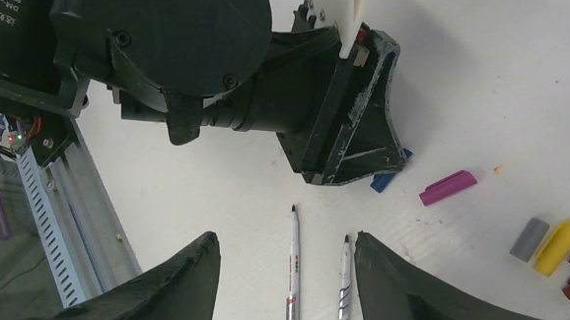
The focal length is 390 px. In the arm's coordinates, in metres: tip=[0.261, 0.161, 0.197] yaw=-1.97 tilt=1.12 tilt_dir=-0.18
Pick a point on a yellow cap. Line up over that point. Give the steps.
Yellow cap: pixel (567, 234)
Where the gripper would land: (381, 256)
Error right in the picture ~ 0.126 m
Error up in the picture ~ 0.012 m
Picture right, in the arm's axes = (cos(yaw), sin(yaw)) = (cos(-1.97), sin(-1.97)) = (-0.389, -0.921)
Picture up, in the arm's axes = (-sin(yaw), cos(yaw)) = (0.921, -0.389)
Move = error right * picture right + error up * picture up = 0.126 * (-0.389, -0.921) + 0.012 * (0.921, -0.389) = (-0.038, -0.121) m
New position = tip + move = (0.261, 0.161) + (-0.038, -0.121) = (0.223, 0.040) m
Distance to move = sqrt((-0.038)**2 + (-0.121)**2) = 0.127 m
Lined up already (within 0.02 m)? 0.127 >= 0.02, so no
